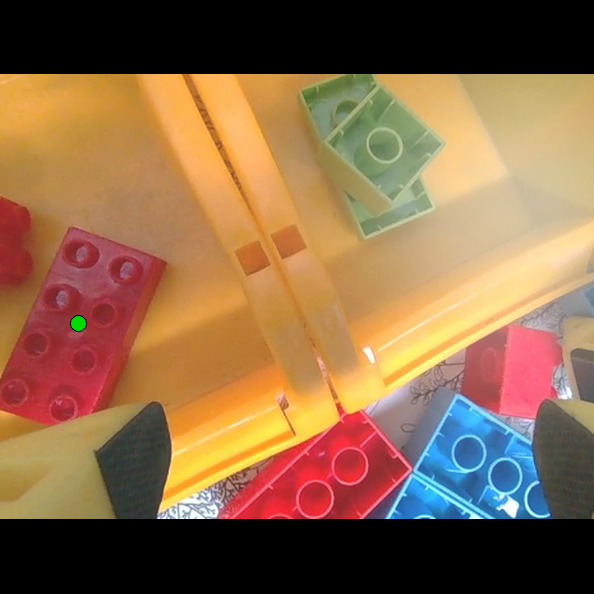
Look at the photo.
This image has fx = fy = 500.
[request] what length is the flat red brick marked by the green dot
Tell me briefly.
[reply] 6.3 cm.
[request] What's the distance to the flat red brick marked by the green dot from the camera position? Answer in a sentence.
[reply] I'd say 16.7 cm.
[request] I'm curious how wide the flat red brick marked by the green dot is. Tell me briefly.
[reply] Maybe 3.4 cm.
